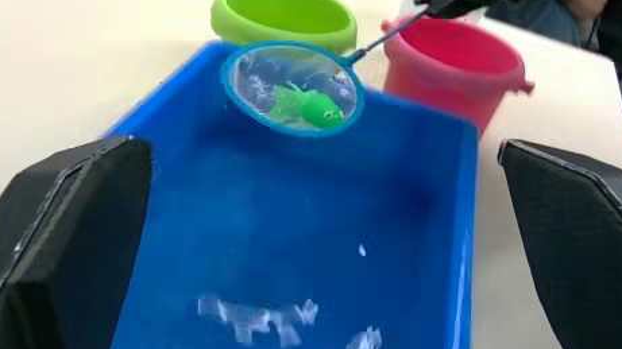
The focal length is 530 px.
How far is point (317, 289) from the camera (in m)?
0.296
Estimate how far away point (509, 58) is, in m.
0.400
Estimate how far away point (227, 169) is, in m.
0.363
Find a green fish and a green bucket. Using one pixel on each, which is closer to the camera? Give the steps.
Green fish: at (311, 107), depth: about 28.8 cm
Green bucket: at (308, 11), depth: about 51.2 cm
Compare the depths: 28.8 < 51.2
Answer: green fish
